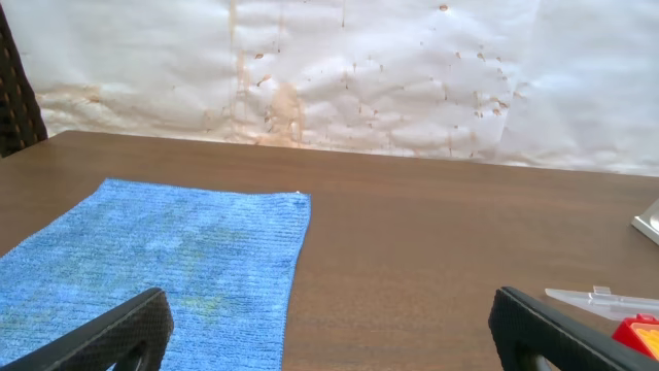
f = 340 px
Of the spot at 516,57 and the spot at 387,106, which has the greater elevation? spot at 516,57
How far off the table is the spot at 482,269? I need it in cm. 0.0
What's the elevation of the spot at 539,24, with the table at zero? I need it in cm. 23.5
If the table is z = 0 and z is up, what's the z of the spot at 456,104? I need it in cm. 10.2
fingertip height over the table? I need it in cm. 17.3
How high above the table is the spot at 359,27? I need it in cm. 21.2
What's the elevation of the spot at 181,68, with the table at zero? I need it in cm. 12.8
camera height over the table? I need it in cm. 25.2
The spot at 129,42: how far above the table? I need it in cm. 16.4
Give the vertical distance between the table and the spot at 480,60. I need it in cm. 17.6
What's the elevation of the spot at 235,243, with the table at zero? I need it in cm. 0.0
